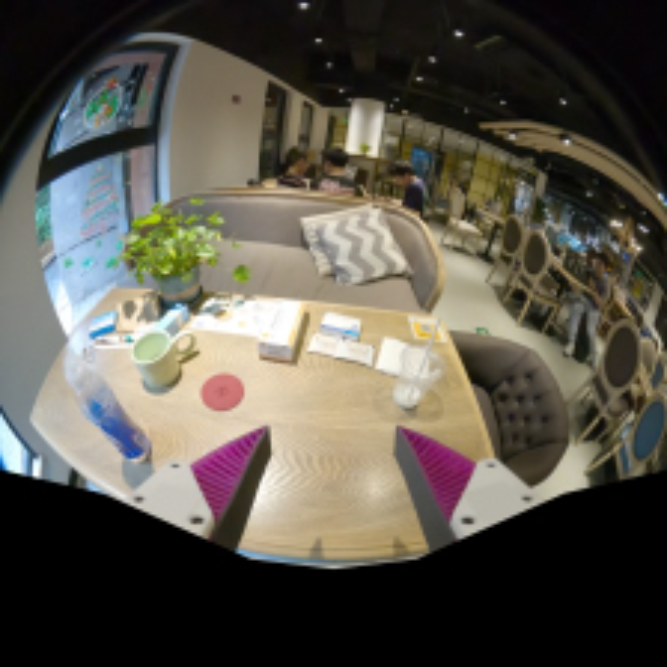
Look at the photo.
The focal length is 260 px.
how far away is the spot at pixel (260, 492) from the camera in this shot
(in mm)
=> It's 337 mm away.
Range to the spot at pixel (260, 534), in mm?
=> The depth is 281 mm.
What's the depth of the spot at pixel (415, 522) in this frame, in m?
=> 0.317 m or so.
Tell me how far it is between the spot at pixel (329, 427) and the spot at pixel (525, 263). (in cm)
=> ~266.4 cm
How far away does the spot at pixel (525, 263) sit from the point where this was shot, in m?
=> Maybe 2.044 m.
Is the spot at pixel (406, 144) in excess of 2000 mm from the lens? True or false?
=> true
